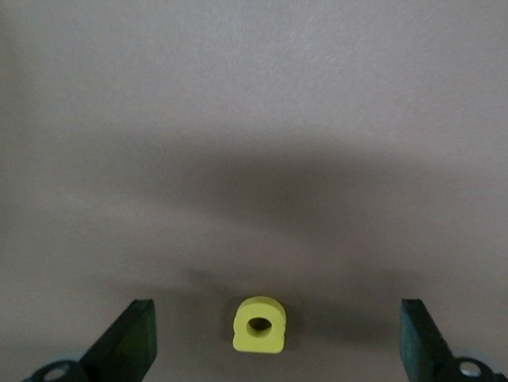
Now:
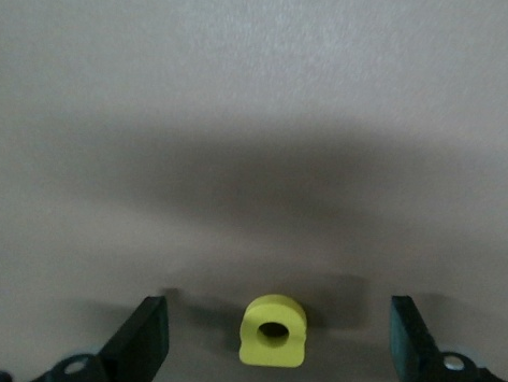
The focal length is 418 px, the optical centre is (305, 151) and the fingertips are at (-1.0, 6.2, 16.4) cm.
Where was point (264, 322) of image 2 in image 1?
[252, 317]
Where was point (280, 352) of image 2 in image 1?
[265, 341]
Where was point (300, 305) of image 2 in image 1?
[281, 304]
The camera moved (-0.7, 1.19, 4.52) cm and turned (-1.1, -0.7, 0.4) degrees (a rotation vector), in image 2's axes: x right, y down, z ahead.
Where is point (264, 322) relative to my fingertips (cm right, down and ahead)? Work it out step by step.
In image 1: (252, 317)
Lens distortion: small
Without the rotation = (252, 317) rotated by (1.1, 0.7, -0.4) degrees = (259, 308)
Parallax in y = 308 - 322 = -14 px
Pixels from centre = 308 - 151 = 157 px
Depth = (focal length · move down - pixels from centre · move ahead) / parallax = (418 · 1.19 - 157 · 4.52) / (-14) = (497.42 - 709.64) / (-14) = -212.22 / (-14) = 15.2 cm
Right of the camera = (x - centre x) · depth / focal length = (264 - 305) · 15.2 / 418 = -1.5 cm
Down from the camera = (y - centre y) · depth / focal length = (322 - 151) · 15.2 / 418 = 6.2 cm
From the fingertips = (right, down, depth) - fingertips = (-1.5, 6.2, 15.2) - (-1.0, 6.2, 16.4) = (-0.5, 0.0, -1.2) cm
Between the fingers? yes
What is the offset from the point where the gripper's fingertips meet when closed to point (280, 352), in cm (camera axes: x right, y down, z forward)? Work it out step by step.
In image 1: (265, 341)
Lens distortion: small
Without the rotation = (265, 341) rotated by (1.1, 0.7, -0.4) degrees = (272, 331)
Parallax in y = 331 - 352 = -21 px
Pixels from centre = 331 - 151 = 180 px
Depth = (focal length · move down - pixels from centre · move ahead) / parallax = (418 · 1.19 - 180 · 4.52) / (-21) = (497.42 - 813.6) / (-21) = -316.18 / (-21) = 15.1 cm
Right of the camera = (x - centre x) · depth / focal length = (280 - 305) · 15.1 / 418 = -0.9 cm
Down from the camera = (y - centre y) · depth / focal length = (352 - 151) · 15.1 / 418 = 7.3 cm
From the fingertips = (right, down, depth) - fingertips = (-0.9, 7.3, 15.1) - (-1.0, 6.2, 16.4) = (0.1, 1.1, -1.3) cm
Between the fingers? yes
